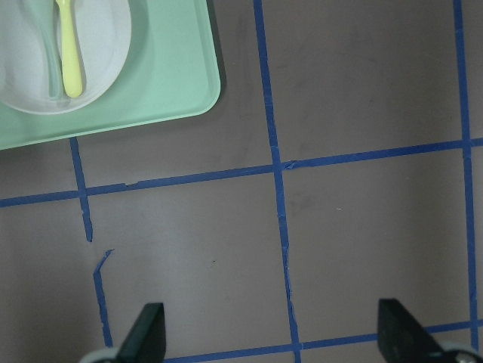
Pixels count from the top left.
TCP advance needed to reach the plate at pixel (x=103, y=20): 27 cm
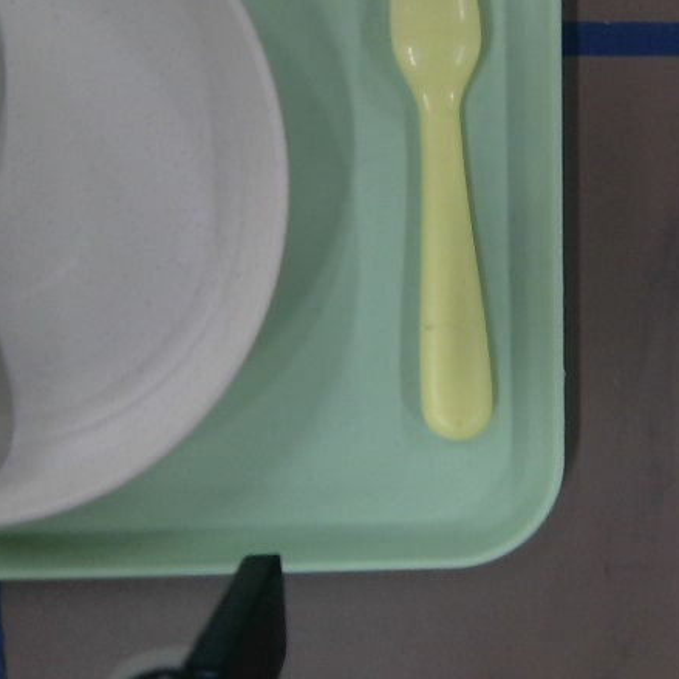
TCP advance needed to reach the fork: 6 cm
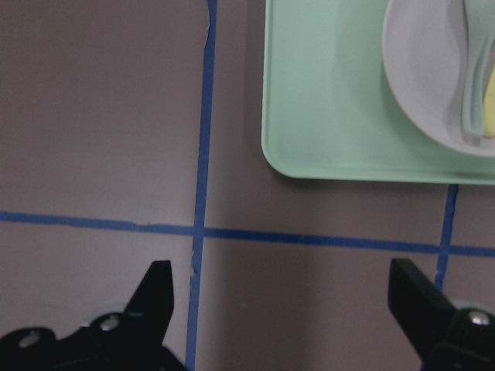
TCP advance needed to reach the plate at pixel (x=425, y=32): 20 cm
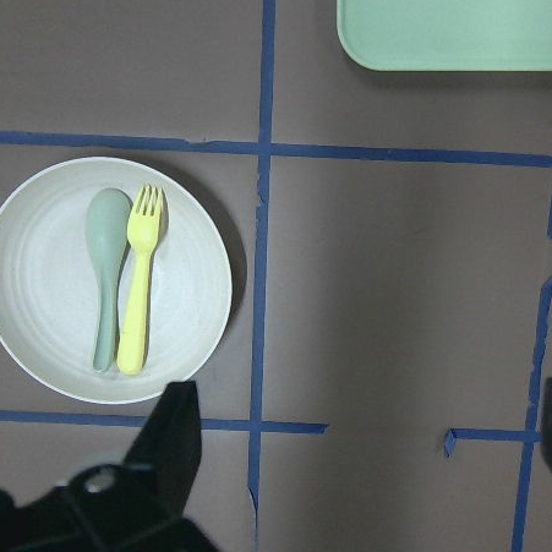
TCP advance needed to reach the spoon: 30 cm
